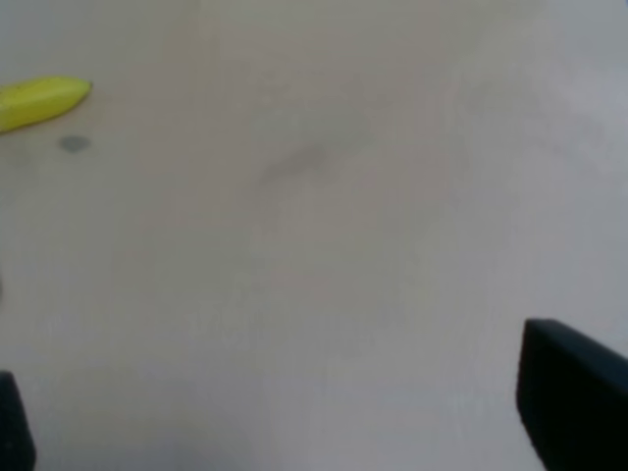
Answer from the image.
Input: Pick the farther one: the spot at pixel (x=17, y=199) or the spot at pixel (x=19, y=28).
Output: the spot at pixel (x=19, y=28)
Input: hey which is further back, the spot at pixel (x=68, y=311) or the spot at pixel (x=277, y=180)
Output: the spot at pixel (x=277, y=180)
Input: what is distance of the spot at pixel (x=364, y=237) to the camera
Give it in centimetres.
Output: 36.9 cm
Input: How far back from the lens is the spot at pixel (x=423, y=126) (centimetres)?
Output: 42.4 cm
